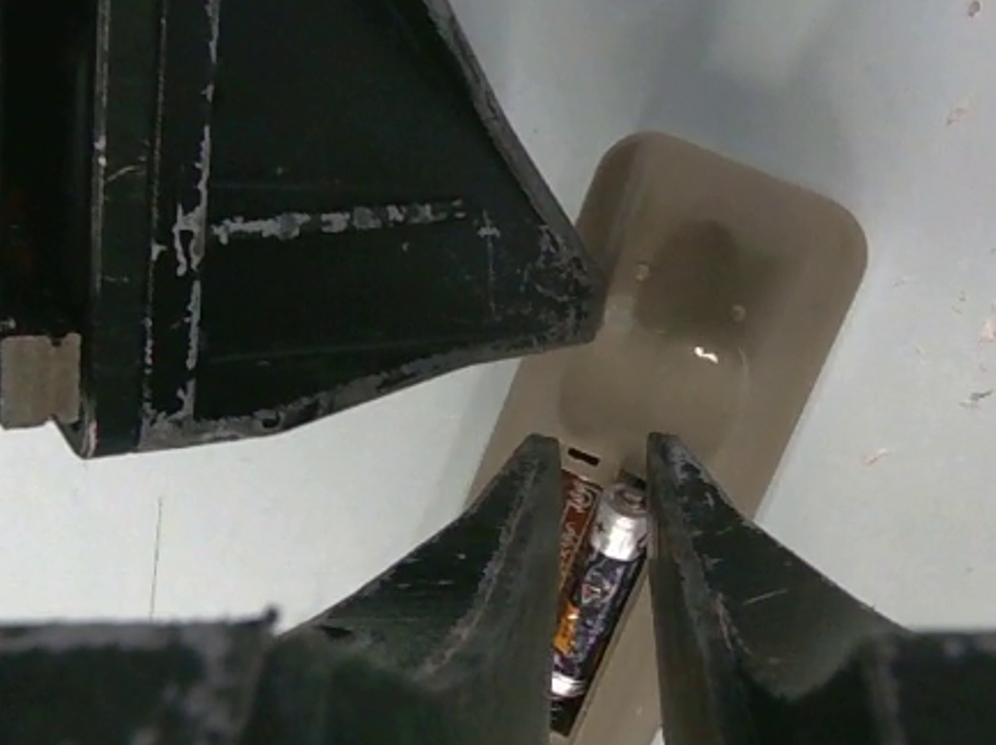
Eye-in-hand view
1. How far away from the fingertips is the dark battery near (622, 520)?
Around 1.6 centimetres.
